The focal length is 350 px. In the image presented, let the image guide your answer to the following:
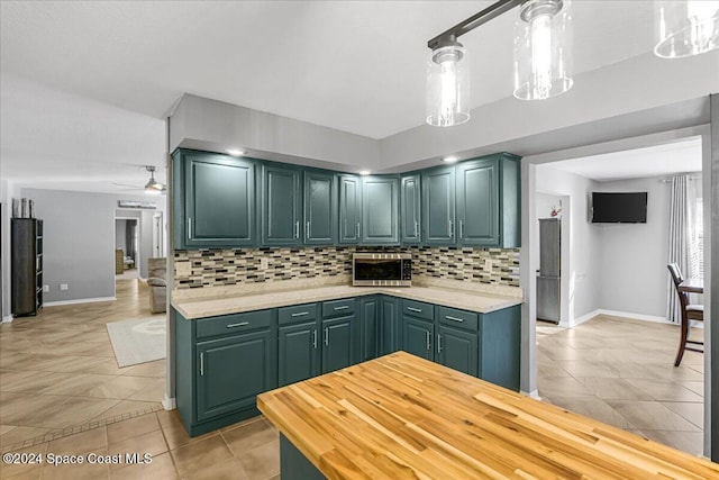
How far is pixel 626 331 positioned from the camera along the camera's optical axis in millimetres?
5383

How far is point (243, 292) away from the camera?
11.0 ft

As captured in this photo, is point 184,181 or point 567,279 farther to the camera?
point 567,279

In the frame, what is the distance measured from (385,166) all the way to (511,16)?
2.15m

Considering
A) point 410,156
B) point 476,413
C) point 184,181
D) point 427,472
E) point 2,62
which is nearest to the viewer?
point 427,472

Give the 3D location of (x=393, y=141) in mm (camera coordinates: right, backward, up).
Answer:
(357, -3615, 1031)

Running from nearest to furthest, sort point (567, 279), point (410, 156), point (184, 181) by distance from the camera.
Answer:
point (184, 181)
point (410, 156)
point (567, 279)

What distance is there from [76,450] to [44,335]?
3763 millimetres

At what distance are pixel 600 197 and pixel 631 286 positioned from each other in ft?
5.49

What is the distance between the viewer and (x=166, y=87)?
7.93 feet

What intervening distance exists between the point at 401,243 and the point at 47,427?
3446mm

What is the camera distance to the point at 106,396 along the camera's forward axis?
10.5 feet

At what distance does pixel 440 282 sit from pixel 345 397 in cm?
282

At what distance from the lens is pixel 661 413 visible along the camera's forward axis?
2.94 m

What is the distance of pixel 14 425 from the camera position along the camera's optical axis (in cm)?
270

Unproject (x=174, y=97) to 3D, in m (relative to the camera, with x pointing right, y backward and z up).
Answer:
(-1.38, -2.59, 1.06)

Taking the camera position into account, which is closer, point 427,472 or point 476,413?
point 427,472

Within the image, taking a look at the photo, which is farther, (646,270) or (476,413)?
(646,270)

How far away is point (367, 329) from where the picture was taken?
351cm

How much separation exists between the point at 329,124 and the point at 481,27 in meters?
1.75

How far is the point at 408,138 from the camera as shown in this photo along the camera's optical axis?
345cm

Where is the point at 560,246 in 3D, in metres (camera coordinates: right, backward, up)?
(3.27, -5.65, -0.11)

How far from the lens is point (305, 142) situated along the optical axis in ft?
10.4
